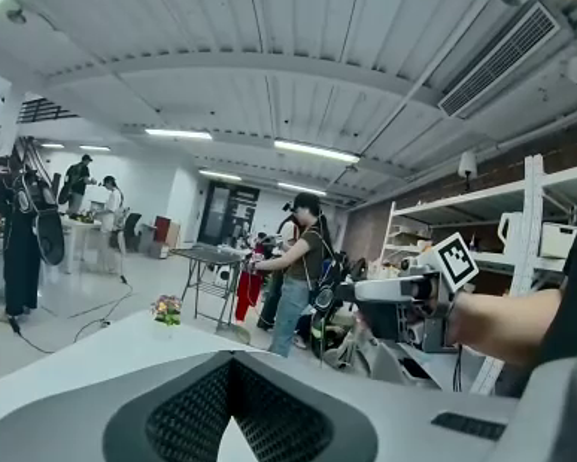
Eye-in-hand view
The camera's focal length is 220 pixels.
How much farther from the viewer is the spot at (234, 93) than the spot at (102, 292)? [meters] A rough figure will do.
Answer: around 0.6 meters
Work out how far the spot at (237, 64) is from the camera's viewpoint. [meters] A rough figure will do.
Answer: around 1.9 meters
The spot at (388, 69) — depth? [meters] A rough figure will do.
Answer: around 1.9 meters
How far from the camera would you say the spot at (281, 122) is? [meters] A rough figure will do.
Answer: around 3.5 meters
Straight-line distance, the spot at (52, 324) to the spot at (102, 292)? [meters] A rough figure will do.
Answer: around 1.0 meters
